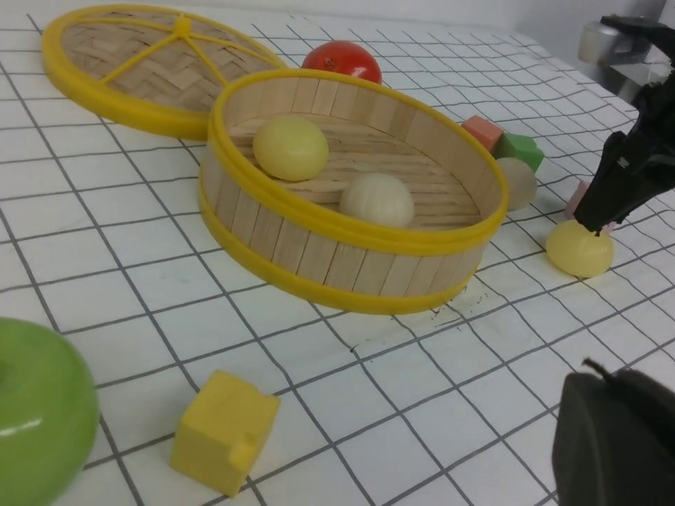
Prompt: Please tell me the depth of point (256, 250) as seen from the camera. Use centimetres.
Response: About 40.2 centimetres

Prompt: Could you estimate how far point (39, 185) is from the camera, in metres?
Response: About 0.412 metres

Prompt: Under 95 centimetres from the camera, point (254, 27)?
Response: Yes

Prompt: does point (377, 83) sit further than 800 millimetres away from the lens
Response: No

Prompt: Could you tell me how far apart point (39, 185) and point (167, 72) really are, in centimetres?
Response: About 16.0 centimetres

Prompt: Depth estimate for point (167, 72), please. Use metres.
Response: About 0.522 metres

